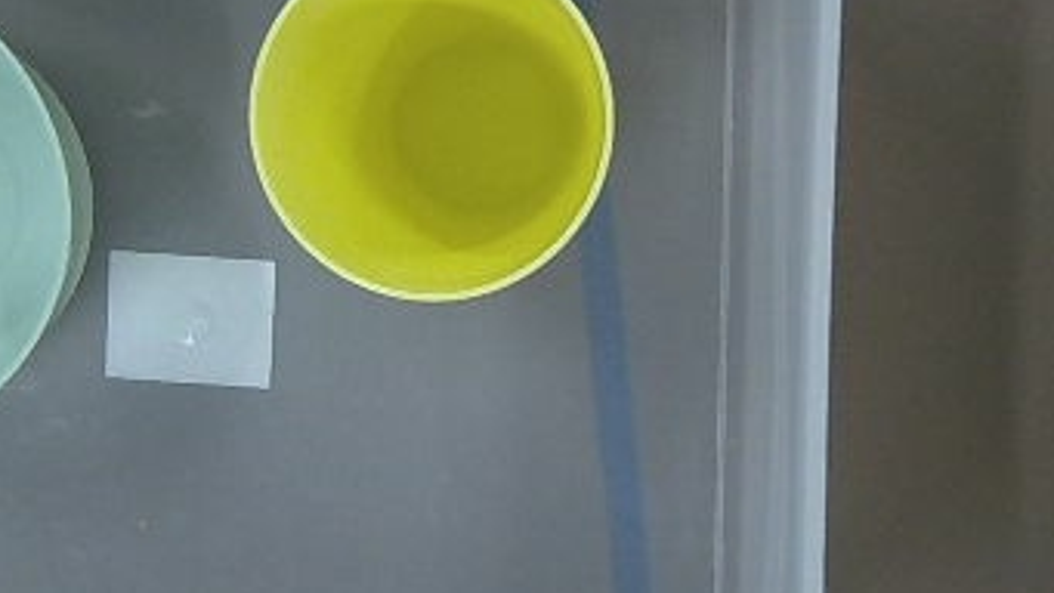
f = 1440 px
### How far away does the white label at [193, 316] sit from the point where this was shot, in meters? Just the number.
0.392

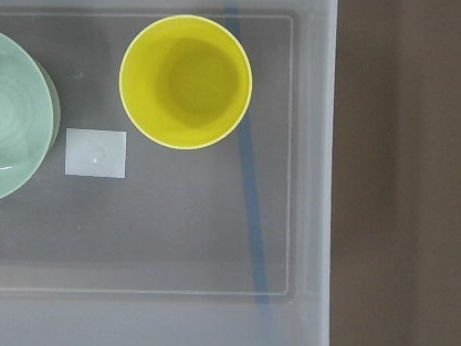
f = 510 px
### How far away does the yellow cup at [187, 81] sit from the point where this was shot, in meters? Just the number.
0.380

